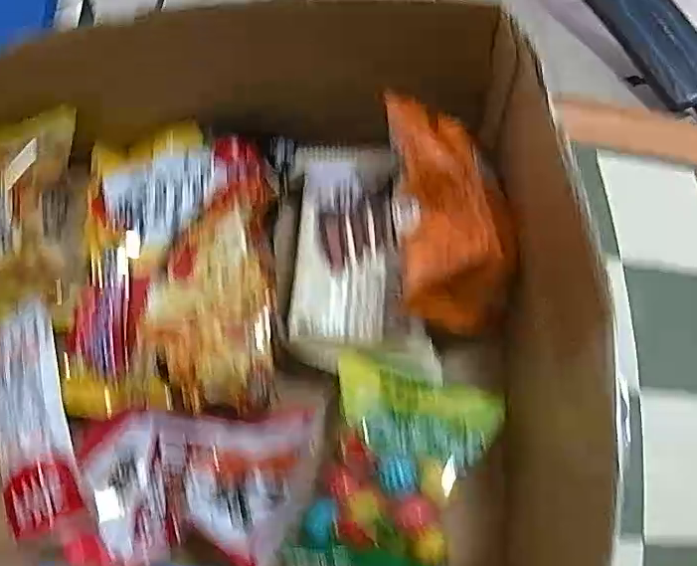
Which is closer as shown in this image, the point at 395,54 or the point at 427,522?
the point at 427,522

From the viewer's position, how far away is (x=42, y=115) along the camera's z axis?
1.066ft

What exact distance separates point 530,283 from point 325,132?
15.6 cm

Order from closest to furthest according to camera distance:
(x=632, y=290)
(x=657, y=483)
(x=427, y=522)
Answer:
(x=427, y=522) → (x=657, y=483) → (x=632, y=290)

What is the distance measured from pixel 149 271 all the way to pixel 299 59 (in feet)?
0.46

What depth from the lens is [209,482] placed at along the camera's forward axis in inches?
10.30

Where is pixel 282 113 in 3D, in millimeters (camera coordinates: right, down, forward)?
(-33, -100, 351)

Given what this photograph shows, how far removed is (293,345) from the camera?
285 mm

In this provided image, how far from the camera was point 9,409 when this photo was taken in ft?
0.89

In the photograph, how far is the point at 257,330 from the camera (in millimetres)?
283

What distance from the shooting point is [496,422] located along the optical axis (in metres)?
0.28

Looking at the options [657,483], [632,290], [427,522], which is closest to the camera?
[427,522]

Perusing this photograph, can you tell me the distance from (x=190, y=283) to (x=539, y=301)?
16.4 centimetres

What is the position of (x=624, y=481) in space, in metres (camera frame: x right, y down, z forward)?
(0.151, 0.090, 0.289)

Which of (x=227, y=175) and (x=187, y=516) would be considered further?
(x=227, y=175)

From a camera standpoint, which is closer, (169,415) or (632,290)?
(169,415)

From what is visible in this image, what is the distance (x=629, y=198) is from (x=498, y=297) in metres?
0.14

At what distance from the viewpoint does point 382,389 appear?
27.7cm

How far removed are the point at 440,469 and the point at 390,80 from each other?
0.671ft

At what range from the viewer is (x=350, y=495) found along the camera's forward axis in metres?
0.26

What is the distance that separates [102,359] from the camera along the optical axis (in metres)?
0.28

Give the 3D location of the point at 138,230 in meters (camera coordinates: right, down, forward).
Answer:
(-0.107, -0.030, 0.309)

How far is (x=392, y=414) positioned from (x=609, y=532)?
4.64 inches
